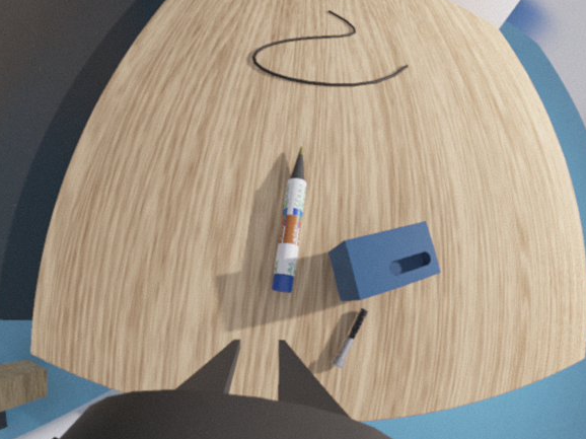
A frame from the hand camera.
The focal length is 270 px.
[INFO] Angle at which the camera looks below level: 71°
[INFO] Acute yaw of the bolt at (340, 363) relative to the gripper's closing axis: 60°
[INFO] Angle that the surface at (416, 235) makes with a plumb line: 90°
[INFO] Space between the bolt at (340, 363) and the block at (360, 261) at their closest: 1 cm
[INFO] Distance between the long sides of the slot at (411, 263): 1 cm
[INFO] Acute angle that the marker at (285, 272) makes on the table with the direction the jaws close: 81°
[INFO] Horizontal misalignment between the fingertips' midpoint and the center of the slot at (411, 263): 13 cm
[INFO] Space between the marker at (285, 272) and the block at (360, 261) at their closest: 3 cm
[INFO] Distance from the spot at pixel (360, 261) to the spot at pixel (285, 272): 6 cm
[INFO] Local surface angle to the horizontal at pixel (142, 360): 0°
